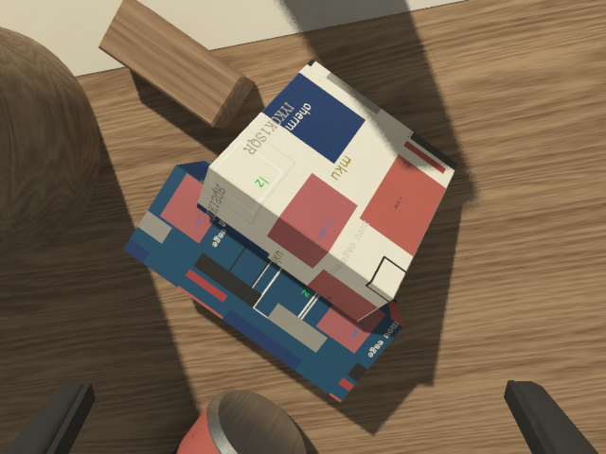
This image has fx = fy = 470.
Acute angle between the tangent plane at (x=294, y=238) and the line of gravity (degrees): 46 deg
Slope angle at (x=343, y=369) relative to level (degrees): 0 deg
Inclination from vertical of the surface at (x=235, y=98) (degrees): 1 deg
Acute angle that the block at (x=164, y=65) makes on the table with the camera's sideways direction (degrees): 34 deg
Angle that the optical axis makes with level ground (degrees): 77 deg
